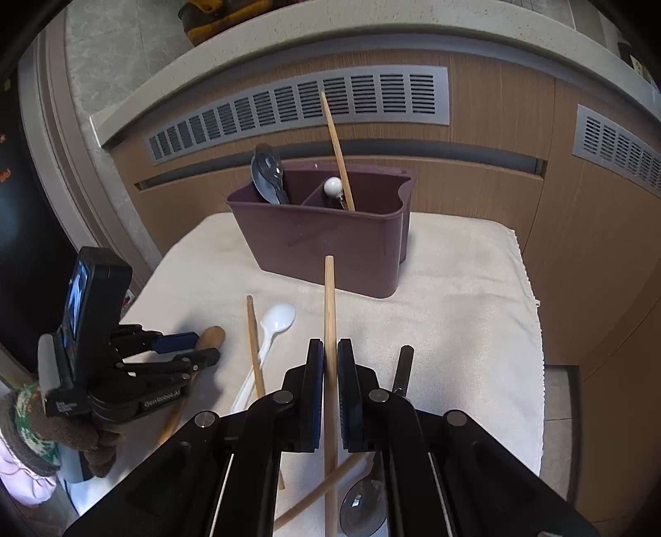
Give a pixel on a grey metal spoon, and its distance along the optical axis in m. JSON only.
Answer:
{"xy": [267, 175], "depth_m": 0.270}

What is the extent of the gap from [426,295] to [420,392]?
4.14 inches

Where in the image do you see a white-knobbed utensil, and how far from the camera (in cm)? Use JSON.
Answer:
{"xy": [334, 186], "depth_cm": 25.0}

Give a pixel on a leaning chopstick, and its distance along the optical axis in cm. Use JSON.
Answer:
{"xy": [336, 148], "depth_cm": 24.1}

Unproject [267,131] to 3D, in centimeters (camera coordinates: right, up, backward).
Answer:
(-9.5, 22.8, -33.5)

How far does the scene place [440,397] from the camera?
0.564ft

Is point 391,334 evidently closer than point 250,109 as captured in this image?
Yes

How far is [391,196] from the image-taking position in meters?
0.24

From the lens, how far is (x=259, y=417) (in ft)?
0.22

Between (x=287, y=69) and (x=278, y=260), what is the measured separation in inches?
10.56

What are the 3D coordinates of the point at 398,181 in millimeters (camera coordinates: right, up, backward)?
(68, 97, -230)

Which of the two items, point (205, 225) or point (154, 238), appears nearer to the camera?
point (205, 225)

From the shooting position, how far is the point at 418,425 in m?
0.06

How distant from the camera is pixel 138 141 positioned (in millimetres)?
398

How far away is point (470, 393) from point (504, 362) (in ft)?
0.14

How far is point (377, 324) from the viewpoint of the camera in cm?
23.7

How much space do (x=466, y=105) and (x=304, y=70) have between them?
0.703 feet

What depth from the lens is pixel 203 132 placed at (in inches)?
14.10

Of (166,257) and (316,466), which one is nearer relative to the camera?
(316,466)

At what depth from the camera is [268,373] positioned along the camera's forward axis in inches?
8.56
